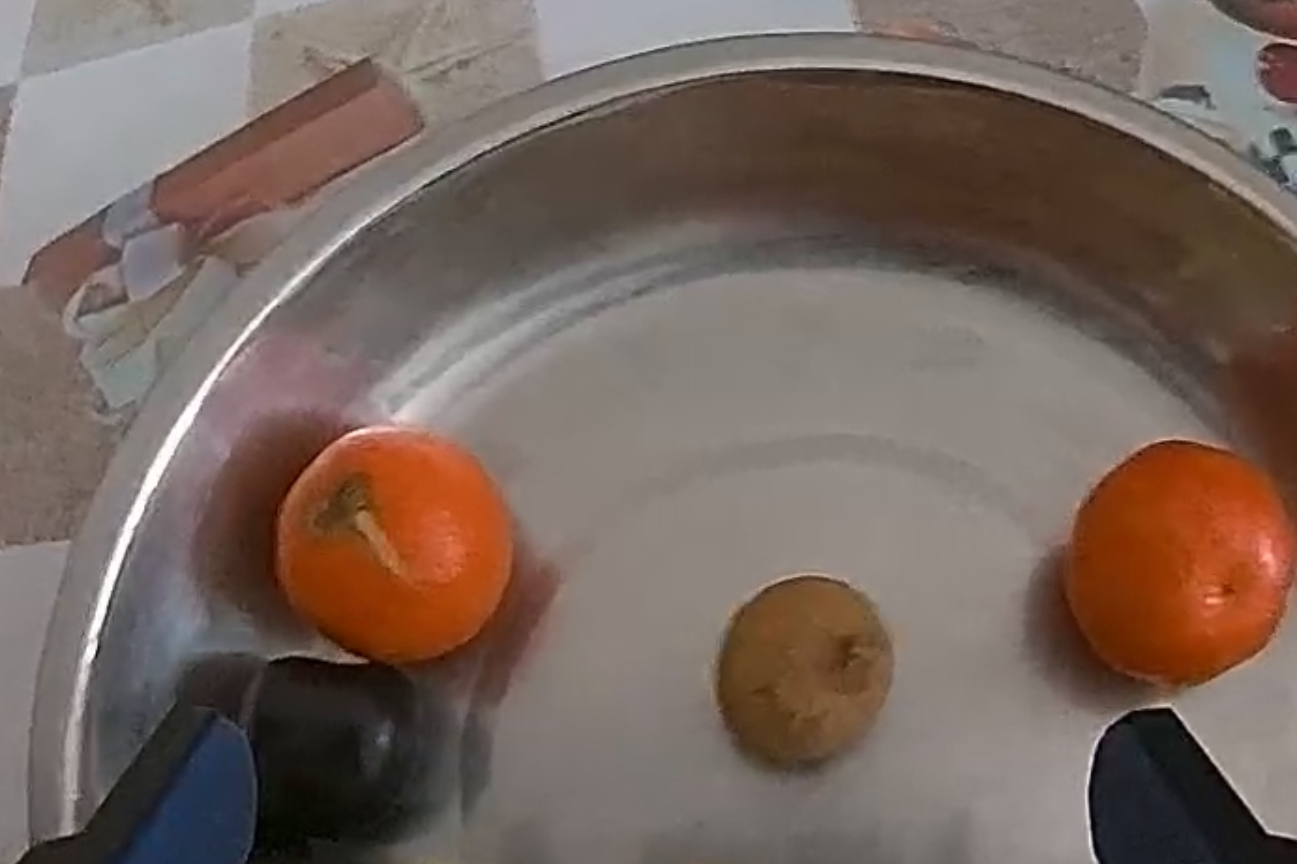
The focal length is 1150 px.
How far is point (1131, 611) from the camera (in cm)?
15.6
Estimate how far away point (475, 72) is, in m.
0.233
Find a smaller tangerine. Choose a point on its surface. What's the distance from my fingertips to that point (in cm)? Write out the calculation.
Where the fingertips would meet: at (673, 727), depth ≈ 12.9 cm
Smaller tangerine: at (392, 538), depth ≈ 16.2 cm
Forward = object depth - fingertip depth = 16.2 - 12.9 = 3.3 cm
Right of the fingertips ≈ -4.0 cm
Down from the fingertips ≈ -1.8 cm
Straight-line distance = sqrt(forward^2 + right^2 + down^2) = sqrt(3.3^2 + (-4.0)^2 + (-1.8)^2) = 5.5 cm
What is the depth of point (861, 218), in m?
0.200
